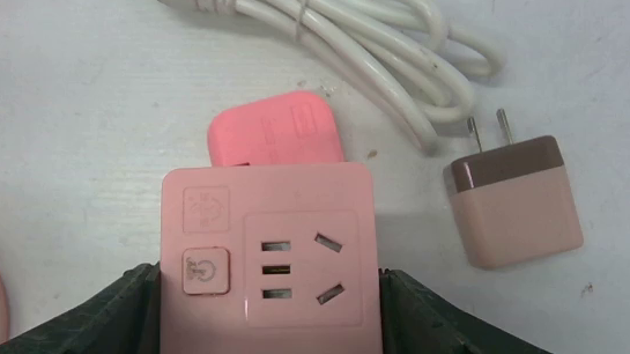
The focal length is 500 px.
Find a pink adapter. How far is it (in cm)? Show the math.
Position in the image: (271, 319)
Opposite edges: (160, 277), (377, 271)
Span in the image = √((377 − 160)² + (277 − 271)²) = 217 px
Actual span ≈ 5.8 cm
Distance = focal length × actual span ÷ span in the image = 500 × 5.8 ÷ 217 = 13.4 cm
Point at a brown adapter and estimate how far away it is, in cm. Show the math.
Position in the image: (516, 218)
Opposite edges: (451, 201), (565, 172)
Span in the image = √((565 − 451)² + (201 − 172)²) = 118 px
Actual span ≈ 4.3 cm
Distance = focal length × actual span ÷ span in the image = 500 × 4.3 ÷ 118 = 18.2 cm
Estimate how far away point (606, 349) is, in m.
0.21
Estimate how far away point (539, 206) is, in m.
0.19
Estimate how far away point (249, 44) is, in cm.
23.5
